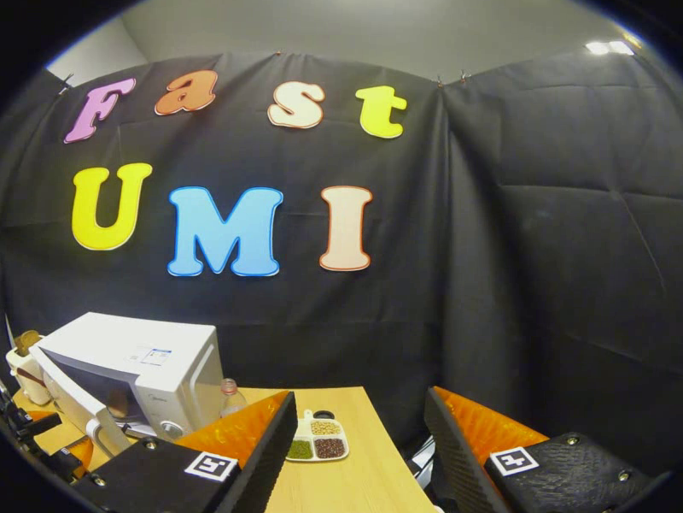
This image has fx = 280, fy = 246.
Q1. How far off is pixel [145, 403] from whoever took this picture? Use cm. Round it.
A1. 30 cm.

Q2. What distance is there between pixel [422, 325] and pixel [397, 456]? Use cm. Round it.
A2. 56 cm.

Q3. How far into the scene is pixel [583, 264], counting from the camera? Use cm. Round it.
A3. 41 cm.

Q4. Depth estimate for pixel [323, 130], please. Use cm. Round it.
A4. 82 cm.

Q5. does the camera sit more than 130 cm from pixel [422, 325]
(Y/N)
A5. N.

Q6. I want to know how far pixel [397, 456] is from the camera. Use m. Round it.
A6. 0.42 m.

